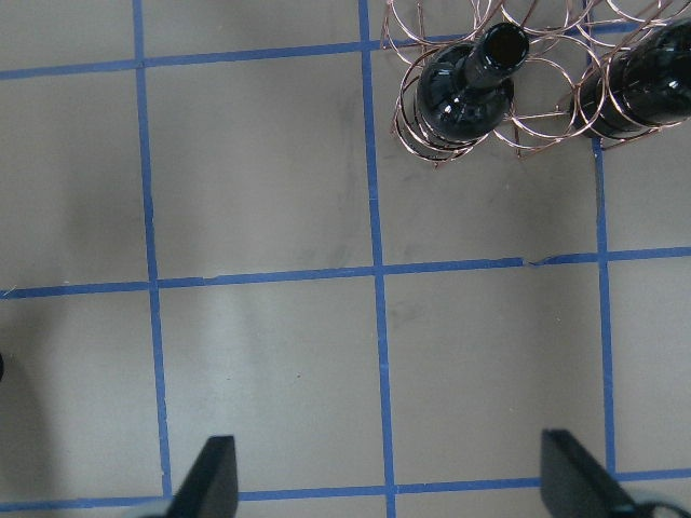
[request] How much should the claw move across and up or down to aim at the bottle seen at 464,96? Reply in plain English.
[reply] Jog 6.9 cm to the right and 15.4 cm up.
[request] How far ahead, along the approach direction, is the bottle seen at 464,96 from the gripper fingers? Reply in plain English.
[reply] Roughly 20.4 cm ahead of the tips.
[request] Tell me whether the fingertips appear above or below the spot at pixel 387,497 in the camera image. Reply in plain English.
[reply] The fingertips appear above the spot at pixel 387,497 in the camera image.
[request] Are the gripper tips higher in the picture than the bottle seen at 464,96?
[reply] No.
